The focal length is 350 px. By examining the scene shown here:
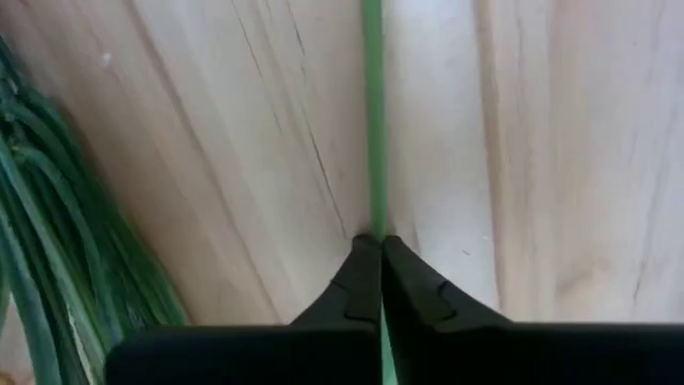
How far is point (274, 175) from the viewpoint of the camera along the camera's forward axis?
0.324ft

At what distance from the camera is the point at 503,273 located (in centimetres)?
12.0

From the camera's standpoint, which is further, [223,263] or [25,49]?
[223,263]

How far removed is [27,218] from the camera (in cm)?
9.0

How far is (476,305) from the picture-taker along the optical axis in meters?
0.06

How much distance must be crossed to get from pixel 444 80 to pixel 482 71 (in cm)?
1.1

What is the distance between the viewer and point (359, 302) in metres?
0.07

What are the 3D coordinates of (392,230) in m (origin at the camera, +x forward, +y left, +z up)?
(0.109, -0.015, -0.011)

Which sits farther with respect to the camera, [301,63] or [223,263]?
[223,263]

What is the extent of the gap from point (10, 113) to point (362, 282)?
0.306 ft

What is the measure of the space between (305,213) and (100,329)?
0.07m

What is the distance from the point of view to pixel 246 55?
0.281 feet

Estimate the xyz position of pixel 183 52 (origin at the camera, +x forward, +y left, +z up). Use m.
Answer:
(0.084, 0.040, 0.035)

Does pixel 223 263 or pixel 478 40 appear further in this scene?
pixel 223 263

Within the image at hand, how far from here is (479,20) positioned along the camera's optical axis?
0.284 ft

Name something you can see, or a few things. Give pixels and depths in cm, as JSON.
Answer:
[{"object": "green stem", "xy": [371, 118], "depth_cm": 9.4}]

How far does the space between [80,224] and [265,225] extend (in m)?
0.05

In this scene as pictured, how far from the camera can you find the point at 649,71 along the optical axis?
0.312ft
